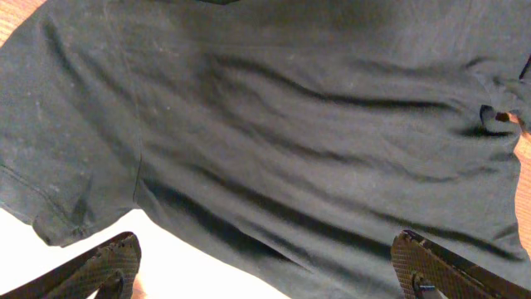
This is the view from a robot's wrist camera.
How much lateral travel brings the tool tip in line with the black cloth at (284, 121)? Tell me briefly.
Answer:
Just about 0.015 meters to the right.
Say the depth of the black cloth. Tell me briefly.
Answer:
Its depth is about 0.236 meters.
